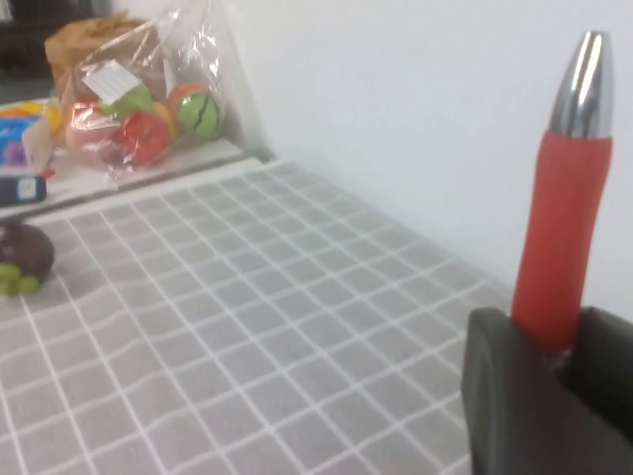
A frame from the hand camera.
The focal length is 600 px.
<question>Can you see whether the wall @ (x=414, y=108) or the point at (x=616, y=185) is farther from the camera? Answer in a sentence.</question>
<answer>Out of the wall @ (x=414, y=108) and the point at (x=616, y=185), the one further from the camera is the wall @ (x=414, y=108).</answer>
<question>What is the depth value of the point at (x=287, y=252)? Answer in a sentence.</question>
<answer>Measured from the camera, the point at (x=287, y=252) is 0.588 metres away.</answer>
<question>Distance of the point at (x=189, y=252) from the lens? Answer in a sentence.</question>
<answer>The point at (x=189, y=252) is at a depth of 0.585 metres.</answer>
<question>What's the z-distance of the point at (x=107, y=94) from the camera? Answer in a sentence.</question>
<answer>The estimated depth of the point at (x=107, y=94) from the camera is 0.781 metres.</answer>
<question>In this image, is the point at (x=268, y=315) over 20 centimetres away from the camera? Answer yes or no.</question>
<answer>Yes.</answer>
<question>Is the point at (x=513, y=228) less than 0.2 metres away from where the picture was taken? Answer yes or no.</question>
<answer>No.</answer>
